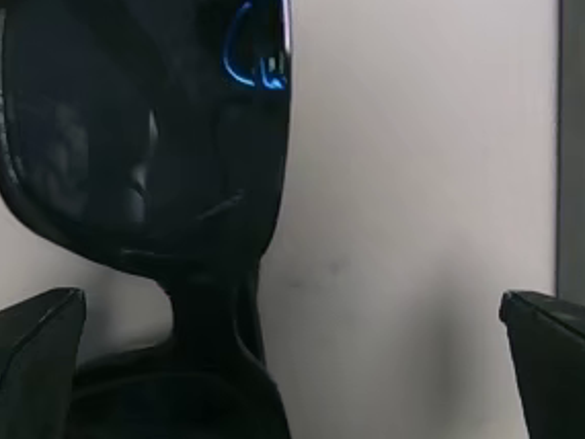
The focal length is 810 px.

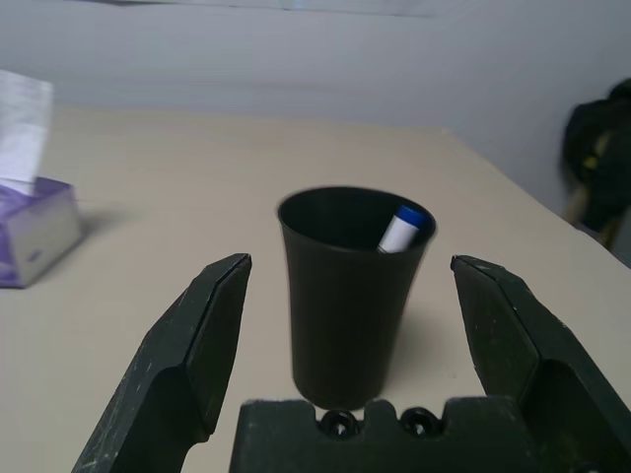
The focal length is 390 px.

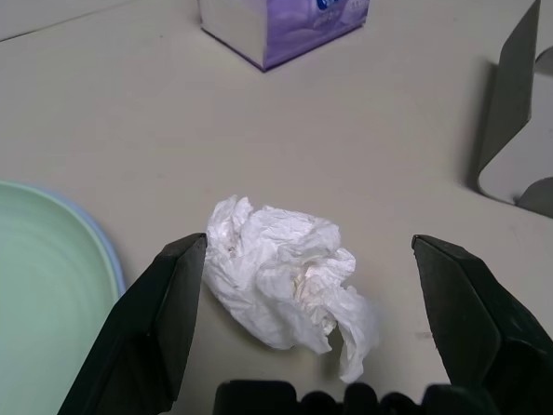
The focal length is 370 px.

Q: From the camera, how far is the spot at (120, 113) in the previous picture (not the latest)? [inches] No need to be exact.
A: 38 in
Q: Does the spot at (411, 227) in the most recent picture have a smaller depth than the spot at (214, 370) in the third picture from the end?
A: No
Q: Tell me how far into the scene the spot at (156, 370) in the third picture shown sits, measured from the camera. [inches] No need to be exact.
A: 3 in
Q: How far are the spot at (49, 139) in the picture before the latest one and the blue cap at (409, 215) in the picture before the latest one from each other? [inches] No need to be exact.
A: 30 in
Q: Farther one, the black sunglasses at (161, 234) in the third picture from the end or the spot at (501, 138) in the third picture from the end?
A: The spot at (501, 138) in the third picture from the end
